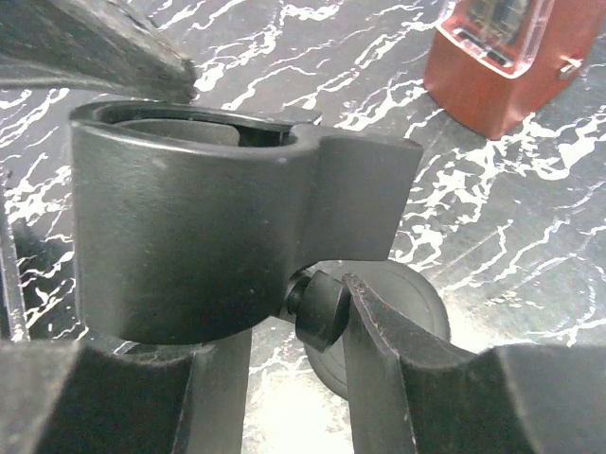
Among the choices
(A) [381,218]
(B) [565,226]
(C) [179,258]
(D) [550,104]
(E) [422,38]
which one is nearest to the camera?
(C) [179,258]

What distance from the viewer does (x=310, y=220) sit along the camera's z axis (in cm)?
10.6

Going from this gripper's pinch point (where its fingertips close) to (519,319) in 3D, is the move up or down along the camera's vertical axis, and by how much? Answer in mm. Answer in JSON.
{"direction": "down", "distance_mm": 44}

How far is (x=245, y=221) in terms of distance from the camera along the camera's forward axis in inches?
2.70

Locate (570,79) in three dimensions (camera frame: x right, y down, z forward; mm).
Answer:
(225, -127, 309)

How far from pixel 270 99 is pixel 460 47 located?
0.630 ft

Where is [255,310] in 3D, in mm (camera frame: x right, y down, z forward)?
(-10, 17, 80)

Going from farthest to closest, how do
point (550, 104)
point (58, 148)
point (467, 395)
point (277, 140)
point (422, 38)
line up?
1. point (58, 148)
2. point (422, 38)
3. point (550, 104)
4. point (277, 140)
5. point (467, 395)

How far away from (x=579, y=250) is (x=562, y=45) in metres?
0.15

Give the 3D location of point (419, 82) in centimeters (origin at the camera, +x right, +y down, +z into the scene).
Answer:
(11.1, -14.1, 35.2)

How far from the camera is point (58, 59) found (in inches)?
3.10

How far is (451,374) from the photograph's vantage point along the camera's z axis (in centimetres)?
4.3

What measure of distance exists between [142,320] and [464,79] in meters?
0.30

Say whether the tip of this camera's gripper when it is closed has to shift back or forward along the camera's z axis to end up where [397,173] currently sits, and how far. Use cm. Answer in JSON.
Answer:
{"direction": "back", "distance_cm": 3.4}

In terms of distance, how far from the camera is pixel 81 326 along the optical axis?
36.4 centimetres

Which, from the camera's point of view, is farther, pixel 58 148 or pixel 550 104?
pixel 58 148

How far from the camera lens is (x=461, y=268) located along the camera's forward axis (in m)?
0.29

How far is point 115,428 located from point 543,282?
30.3cm

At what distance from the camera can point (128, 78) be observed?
0.08m

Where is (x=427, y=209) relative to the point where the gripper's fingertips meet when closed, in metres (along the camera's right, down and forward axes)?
(0.105, -0.038, 0.161)

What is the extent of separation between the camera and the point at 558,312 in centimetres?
26.2

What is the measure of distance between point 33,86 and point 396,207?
106 mm

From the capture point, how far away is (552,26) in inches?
9.34

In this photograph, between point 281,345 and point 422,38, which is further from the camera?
point 422,38

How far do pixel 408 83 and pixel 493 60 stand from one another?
0.10 m

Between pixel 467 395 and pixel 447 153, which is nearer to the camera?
pixel 467 395

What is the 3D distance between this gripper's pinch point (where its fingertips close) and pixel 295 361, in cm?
17.2
